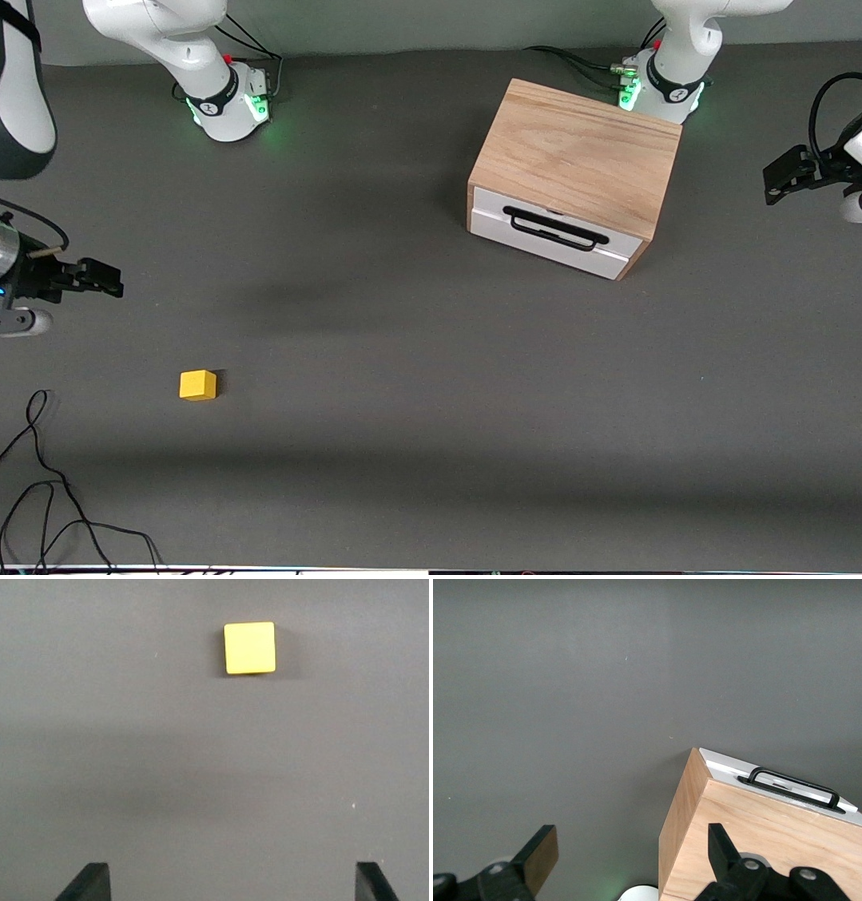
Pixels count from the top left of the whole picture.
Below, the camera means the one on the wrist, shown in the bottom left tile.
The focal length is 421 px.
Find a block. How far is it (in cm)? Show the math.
Location: (250, 648)
Edges: (223, 649), (275, 647)
Size in the image = sqrt((275 - 223)^2 + (649 - 647)^2) = 52 px
Actual size: about 5.3 cm
Depth = focal length * actual size / size in the image = 421 * 5.3 / 52 = 42.9 cm
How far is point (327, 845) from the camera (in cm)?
52.5
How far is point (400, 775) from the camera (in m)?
0.505
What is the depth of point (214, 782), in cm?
50.7
